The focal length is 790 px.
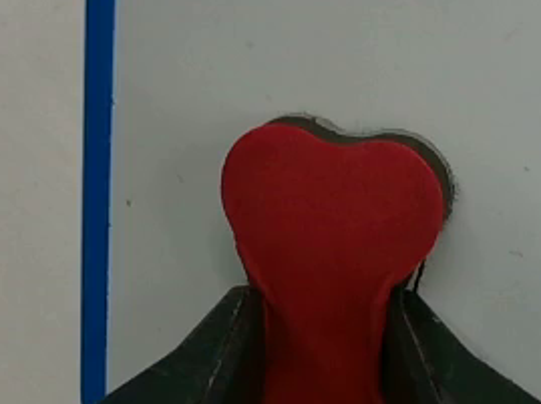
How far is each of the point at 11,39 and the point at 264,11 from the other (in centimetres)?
13.0

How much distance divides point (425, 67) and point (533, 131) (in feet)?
0.077

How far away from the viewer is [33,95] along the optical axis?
0.794ft

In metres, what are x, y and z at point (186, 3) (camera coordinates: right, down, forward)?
(-0.016, -0.037, 0.150)

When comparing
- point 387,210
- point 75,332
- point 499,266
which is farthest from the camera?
point 75,332

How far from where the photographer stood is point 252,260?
136mm

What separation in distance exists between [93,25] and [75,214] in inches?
3.34

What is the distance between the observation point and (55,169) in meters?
0.232

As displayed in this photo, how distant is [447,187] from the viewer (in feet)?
0.447

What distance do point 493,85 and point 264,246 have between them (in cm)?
5.2

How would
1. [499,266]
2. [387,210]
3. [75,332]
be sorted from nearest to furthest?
[387,210] < [499,266] < [75,332]

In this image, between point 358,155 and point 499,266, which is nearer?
point 358,155

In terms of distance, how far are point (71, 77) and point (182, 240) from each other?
0.102m

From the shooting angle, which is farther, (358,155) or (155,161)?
(155,161)

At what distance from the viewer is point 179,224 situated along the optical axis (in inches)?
6.40

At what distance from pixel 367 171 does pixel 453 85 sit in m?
0.028

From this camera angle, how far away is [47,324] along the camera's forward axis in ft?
0.705

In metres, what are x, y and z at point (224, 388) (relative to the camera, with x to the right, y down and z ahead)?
(-0.005, 0.022, 0.096)

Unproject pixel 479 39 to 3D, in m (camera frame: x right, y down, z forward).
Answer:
(0.038, -0.030, 0.142)

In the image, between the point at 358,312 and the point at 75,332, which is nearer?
the point at 358,312

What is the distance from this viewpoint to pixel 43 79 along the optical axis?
0.244m

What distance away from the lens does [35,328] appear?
0.705 feet

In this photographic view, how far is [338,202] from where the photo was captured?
5.17 inches
